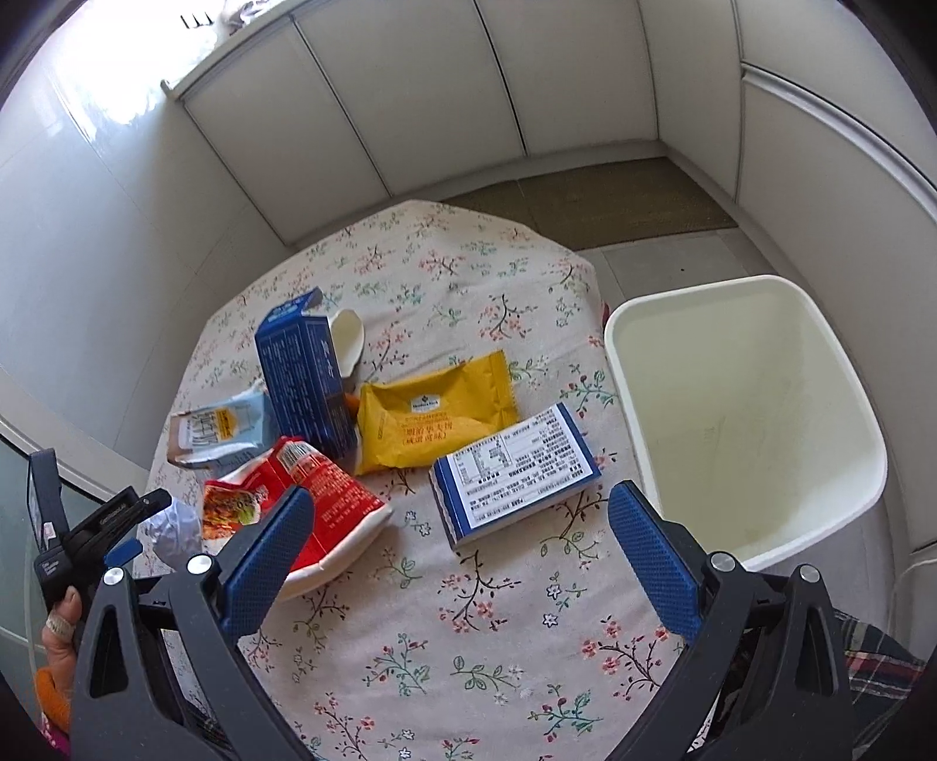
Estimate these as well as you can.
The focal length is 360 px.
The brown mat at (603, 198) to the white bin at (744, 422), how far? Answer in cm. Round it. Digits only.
64
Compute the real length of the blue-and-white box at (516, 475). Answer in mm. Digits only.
102
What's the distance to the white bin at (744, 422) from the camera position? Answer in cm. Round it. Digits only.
36
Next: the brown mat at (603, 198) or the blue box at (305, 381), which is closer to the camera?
blue box
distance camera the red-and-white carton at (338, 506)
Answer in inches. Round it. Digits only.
8
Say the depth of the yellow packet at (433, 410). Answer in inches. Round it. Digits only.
10
